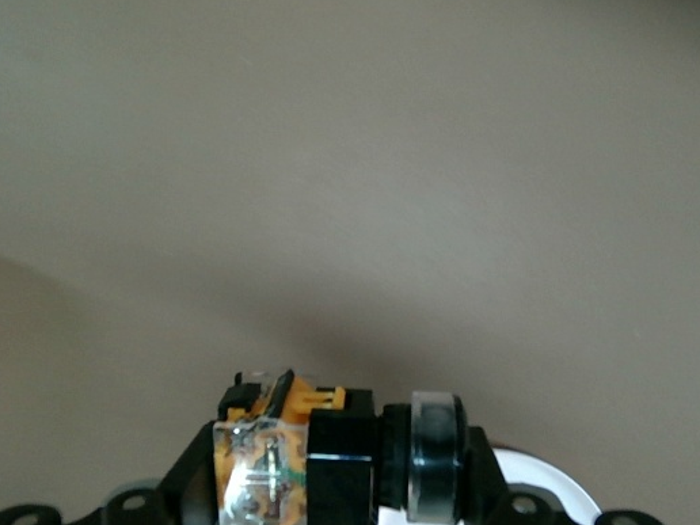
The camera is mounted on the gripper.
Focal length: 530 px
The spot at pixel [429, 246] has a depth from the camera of 0.381 m.
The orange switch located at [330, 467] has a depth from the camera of 0.129 m.
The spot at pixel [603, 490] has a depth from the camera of 0.371 m.
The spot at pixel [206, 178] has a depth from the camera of 0.394 m.
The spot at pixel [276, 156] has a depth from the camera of 0.389 m.
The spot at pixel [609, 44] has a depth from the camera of 0.369 m.
